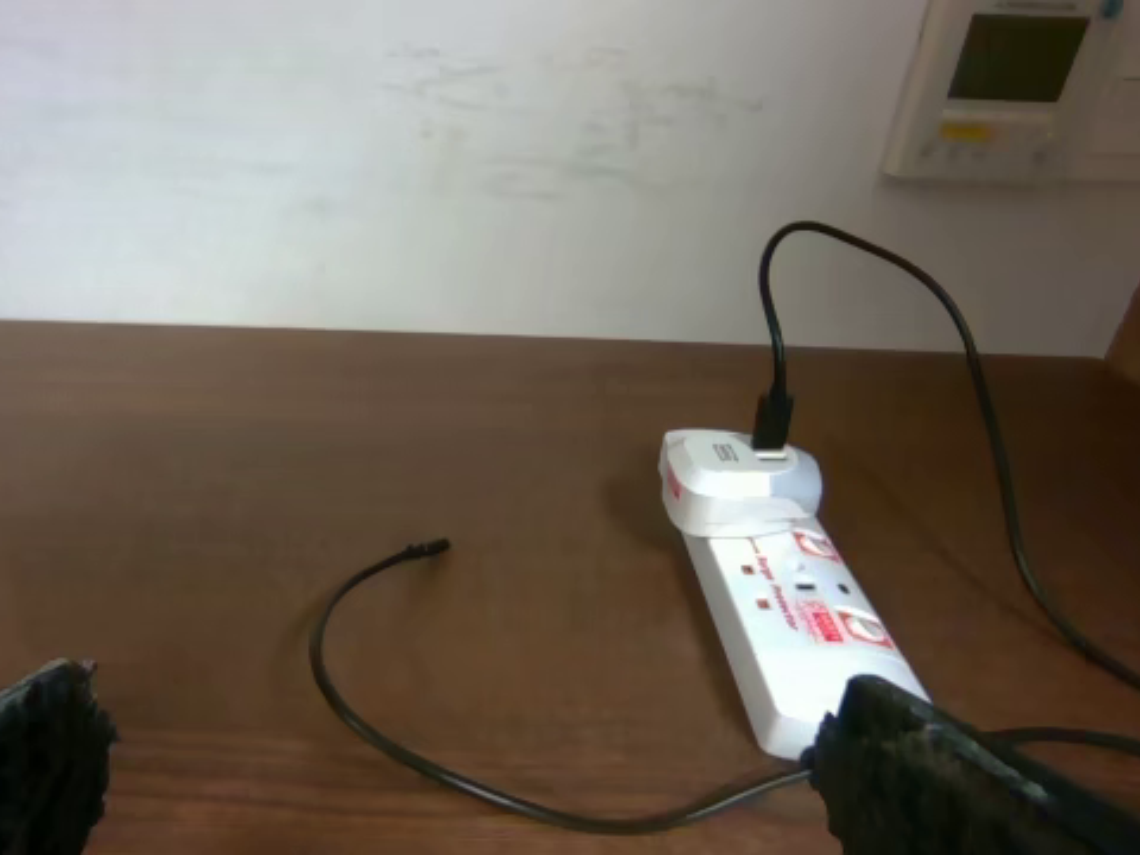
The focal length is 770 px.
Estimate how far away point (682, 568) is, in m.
0.383
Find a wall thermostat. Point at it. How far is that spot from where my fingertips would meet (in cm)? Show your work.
Where the fingertips would meet: pixel (468, 708), depth ≈ 9.5 cm
Wall thermostat: pixel (1012, 55), depth ≈ 51.4 cm
Ahead = object depth − fingertip depth = 51.4 − 9.5 = 41.9 cm
Right of the fingertips ≈ 36.6 cm
Down from the fingertips ≈ -28.4 cm
Straight-line distance = √(ahead² + right² + down²) = √(41.9² + 36.6² + (-28.4)²) = 62.5 cm
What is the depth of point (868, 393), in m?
0.565
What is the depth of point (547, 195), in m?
0.572
